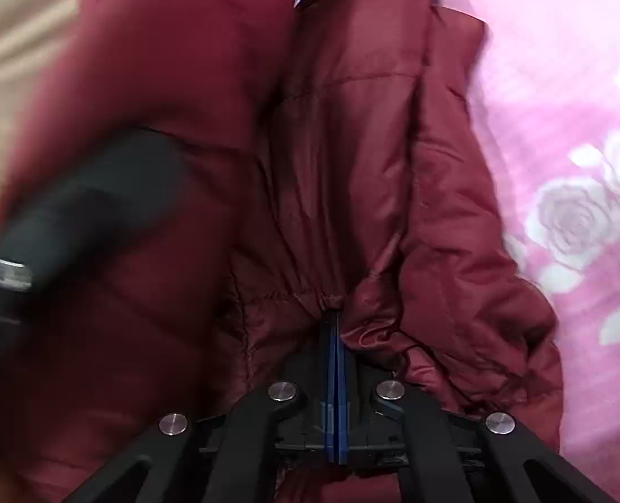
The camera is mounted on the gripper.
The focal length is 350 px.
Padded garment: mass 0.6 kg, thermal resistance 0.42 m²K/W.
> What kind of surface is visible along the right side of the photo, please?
Pink floral fabric
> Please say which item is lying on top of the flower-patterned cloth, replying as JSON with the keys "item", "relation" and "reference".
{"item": "dark red padded garment", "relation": "on", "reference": "pink floral cloth"}
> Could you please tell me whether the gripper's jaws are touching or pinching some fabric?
Yes, they are.
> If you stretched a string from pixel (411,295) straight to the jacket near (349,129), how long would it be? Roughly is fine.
5 centimeters
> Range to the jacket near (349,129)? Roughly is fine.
10 centimeters
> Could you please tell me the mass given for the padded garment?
0.6 kg
